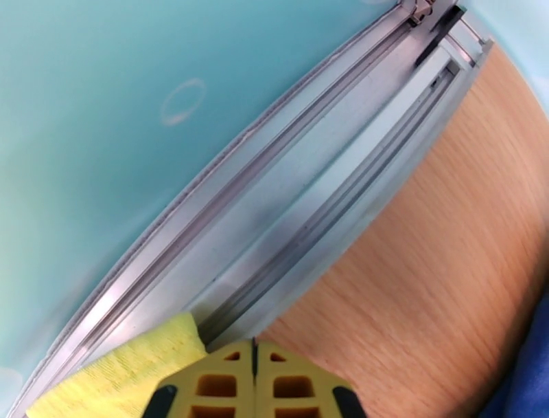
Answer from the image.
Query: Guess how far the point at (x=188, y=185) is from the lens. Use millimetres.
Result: about 139 mm
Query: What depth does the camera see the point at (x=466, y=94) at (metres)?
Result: about 0.094 m
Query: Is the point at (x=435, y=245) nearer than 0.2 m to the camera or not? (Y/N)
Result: Y
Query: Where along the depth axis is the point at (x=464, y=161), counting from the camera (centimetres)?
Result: about 9.3 cm
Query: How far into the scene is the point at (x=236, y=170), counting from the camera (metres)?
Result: about 0.137 m
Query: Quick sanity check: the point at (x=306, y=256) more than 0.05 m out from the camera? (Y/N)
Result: Y
